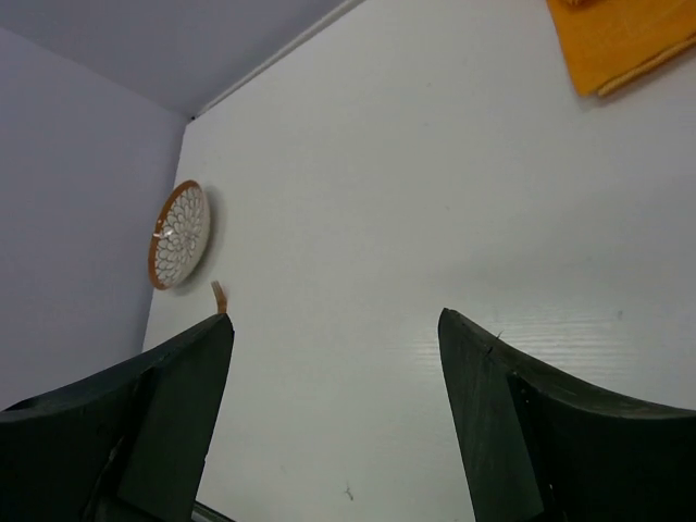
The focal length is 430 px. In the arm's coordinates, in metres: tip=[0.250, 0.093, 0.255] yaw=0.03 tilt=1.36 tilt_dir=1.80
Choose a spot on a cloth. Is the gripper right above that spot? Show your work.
Cloth: pixel (614, 40)
Where the gripper would land: (569, 381)
Error right in the picture ≈ 0.090 m
Error up in the picture ≈ 0.247 m
Picture right, in the arm's axes = (cos(yaw), sin(yaw)) = (cos(0.03), sin(0.03)) = (1.000, 0.030)
Picture up, in the arm's axes = (-sin(yaw), cos(yaw)) = (-0.030, 1.000)
Move = error right × picture right + error up × picture up = 0.090 × (1.000, 0.030) + 0.247 × (-0.030, 1.000) = (0.083, 0.250) m
Target = tip + move = (0.250, 0.093) + (0.083, 0.250) = (0.333, 0.343) m
Length of the move = √(0.083² + 0.250²) = 0.263 m
Lined up (within 0.02 m)? 0.263 ≥ 0.02, so no
